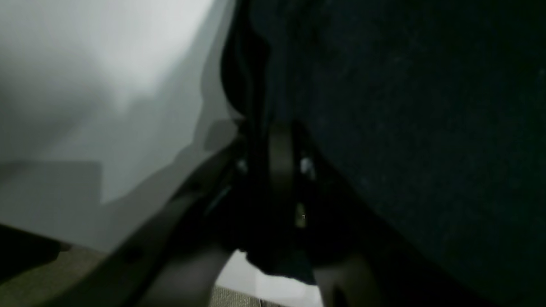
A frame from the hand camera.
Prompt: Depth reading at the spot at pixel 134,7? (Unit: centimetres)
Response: 12.0

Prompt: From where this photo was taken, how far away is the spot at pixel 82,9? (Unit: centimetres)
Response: 11.9

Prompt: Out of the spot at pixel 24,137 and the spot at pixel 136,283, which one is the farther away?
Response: spot at pixel 24,137

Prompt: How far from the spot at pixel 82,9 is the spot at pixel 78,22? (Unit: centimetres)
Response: 0.5

